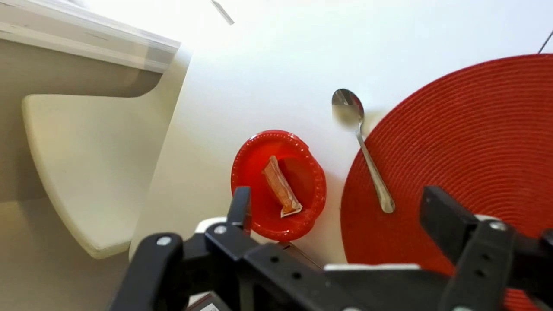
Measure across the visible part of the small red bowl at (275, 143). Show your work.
True size ~ 15.2 cm
Edge pixels: (253, 136), (305, 233)
Size in the image = sqrt((305 - 253)**2 + (233 - 136)**2) = 110 px
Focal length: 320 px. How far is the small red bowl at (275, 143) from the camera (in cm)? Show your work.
Distance = focal length * true size / size in the image = 320 * 15.2 / 110 = 44.2 cm
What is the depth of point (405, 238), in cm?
38.1
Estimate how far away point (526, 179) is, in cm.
31.6
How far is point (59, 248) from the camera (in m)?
0.87
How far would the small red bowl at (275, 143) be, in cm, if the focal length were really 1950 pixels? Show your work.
Distance = focal length * true size / size in the image = 1950 * 15.2 / 110 = 269.5 cm
